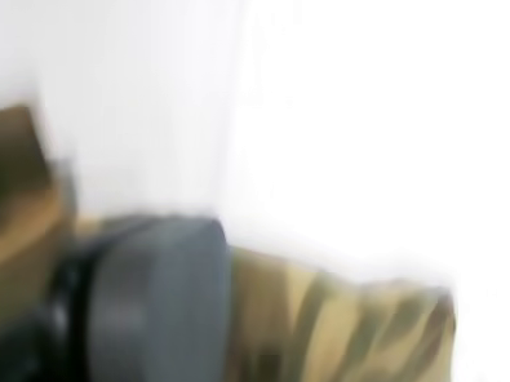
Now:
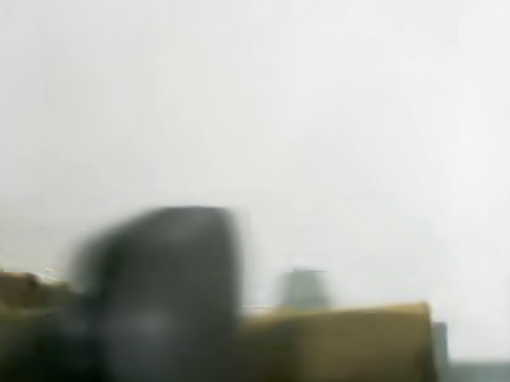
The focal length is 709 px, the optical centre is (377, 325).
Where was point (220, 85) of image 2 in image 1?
out of view
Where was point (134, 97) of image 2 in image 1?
out of view
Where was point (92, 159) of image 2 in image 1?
out of view
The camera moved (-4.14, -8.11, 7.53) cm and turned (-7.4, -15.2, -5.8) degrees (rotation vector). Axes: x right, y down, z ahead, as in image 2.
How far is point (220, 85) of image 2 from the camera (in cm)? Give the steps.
Same point in image 1: out of view, so can't triangulate
Estimated depth ≈ 15.5 cm
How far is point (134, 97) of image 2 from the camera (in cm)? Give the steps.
Same point in image 1: out of view, so can't triangulate
Estimated depth ≈ 16.1 cm
